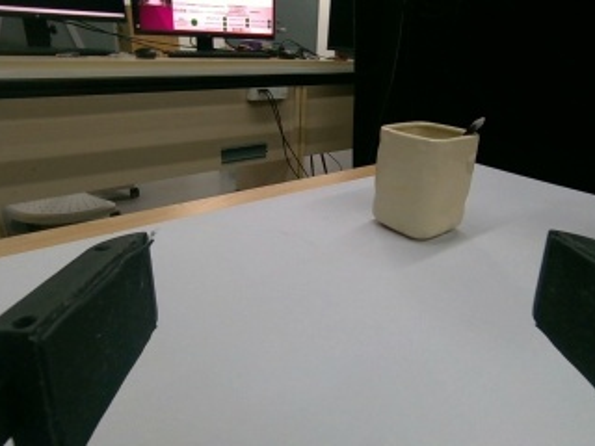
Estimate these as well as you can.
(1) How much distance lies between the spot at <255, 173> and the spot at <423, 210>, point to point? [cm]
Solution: ~147.3 cm
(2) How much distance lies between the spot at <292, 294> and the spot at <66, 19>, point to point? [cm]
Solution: ~171.1 cm
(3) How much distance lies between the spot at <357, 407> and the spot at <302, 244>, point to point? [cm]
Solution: ~20.4 cm
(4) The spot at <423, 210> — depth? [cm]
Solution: ~40.4 cm
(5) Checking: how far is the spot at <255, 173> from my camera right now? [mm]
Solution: ~1828 mm
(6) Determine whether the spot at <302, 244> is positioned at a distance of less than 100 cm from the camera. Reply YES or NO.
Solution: YES
